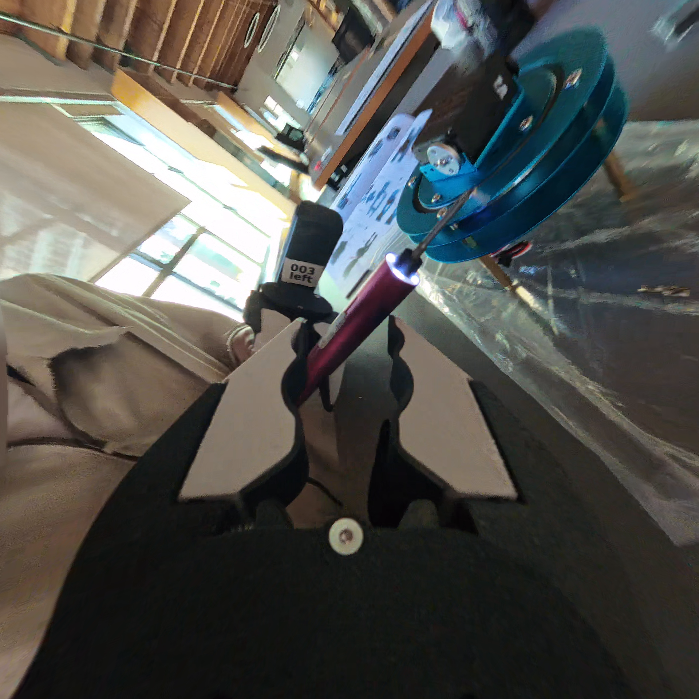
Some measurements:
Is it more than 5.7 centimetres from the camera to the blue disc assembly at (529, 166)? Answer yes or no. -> Yes
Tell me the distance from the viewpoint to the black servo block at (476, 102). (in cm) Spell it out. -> Fourteen centimetres
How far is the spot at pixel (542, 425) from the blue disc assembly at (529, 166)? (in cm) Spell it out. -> Twelve centimetres
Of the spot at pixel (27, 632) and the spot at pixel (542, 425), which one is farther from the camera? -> The spot at pixel (27, 632)
